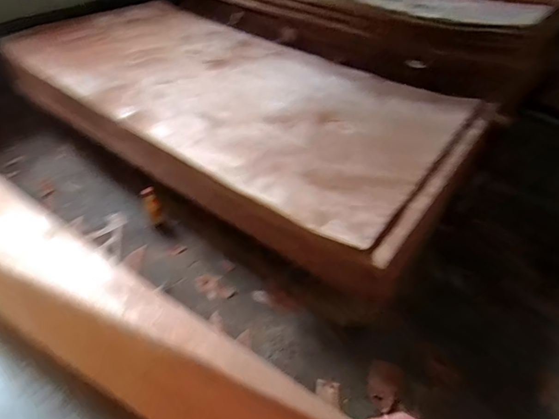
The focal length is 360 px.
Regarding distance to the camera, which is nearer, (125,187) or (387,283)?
(387,283)

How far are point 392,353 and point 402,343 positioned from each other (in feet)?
0.263

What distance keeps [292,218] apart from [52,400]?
88.8 cm

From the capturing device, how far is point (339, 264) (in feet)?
4.011

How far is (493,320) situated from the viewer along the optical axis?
1563 mm

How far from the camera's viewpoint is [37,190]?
6.351 feet

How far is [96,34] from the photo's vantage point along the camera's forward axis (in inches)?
90.92

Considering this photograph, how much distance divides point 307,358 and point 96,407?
3.117ft

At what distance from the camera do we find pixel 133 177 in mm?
2043

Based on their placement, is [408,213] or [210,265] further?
[210,265]

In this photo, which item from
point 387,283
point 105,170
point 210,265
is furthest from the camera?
point 105,170

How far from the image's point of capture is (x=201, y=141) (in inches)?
61.09

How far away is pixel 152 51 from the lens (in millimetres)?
2176

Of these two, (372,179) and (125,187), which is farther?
(125,187)

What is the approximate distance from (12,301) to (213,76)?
167.7 centimetres

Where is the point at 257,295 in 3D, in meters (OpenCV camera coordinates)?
(-0.090, 0.356, 1.502)

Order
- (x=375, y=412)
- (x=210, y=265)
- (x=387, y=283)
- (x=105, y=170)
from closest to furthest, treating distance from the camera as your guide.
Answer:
(x=387, y=283) < (x=375, y=412) < (x=210, y=265) < (x=105, y=170)

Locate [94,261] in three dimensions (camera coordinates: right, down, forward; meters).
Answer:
(-0.376, 0.107, 0.728)

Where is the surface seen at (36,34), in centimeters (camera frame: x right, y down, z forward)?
(-148.1, -106.8, 217.7)

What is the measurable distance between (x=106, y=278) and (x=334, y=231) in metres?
0.726

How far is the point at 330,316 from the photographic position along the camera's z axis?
157.1 cm

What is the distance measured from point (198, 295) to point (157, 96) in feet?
3.104

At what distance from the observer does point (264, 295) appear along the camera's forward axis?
1.495m
